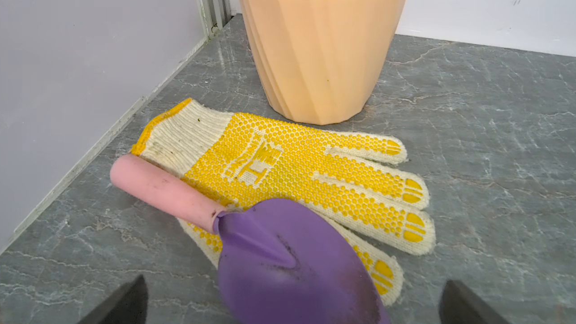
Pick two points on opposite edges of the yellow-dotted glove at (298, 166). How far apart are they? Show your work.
True size ≈ 23.3 cm
Opposite edges: (187, 99), (432, 246)
Size in pixels = √((432 - 187)² + (246 - 99)²) = 286 px
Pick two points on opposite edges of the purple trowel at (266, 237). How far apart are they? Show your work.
True size ≈ 6.5 cm
Opposite edges: (218, 282), (302, 205)
Size in pixels = √((302 - 218)² + (282 - 205)²) = 114 px
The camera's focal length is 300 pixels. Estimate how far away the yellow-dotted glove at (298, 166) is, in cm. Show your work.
Distance from the camera = focal length × true size / size in pixels = 300 × 23.3 / 286 = 24.4 cm
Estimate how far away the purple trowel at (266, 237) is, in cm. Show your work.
Distance from the camera = focal length × true size / size in pixels = 300 × 6.5 / 114 = 17.1 cm
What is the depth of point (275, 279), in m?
0.17
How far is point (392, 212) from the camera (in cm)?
21.0
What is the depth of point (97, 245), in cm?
20.9
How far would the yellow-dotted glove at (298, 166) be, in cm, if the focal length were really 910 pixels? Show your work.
Distance from the camera = focal length × true size / size in pixels = 910 × 23.3 / 286 = 74.1 cm
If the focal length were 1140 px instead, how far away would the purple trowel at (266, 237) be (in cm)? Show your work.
Distance from the camera = focal length × true size / size in pixels = 1140 × 6.5 / 114 = 65.0 cm
